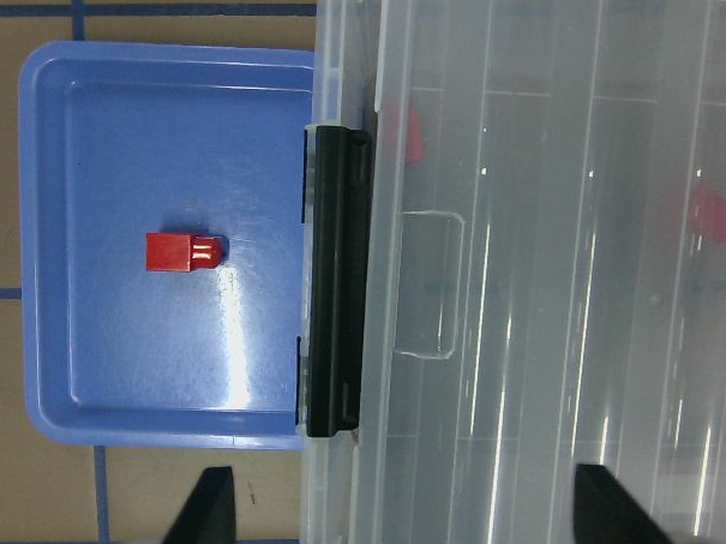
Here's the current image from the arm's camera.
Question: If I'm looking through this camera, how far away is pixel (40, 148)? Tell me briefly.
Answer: Estimated at 45.4 centimeters.

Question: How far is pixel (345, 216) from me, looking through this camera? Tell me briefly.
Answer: About 31.3 centimeters.

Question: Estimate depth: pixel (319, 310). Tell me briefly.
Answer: Estimated at 31.7 centimeters.

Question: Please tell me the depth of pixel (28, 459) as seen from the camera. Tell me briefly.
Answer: 50.1 centimeters or so.

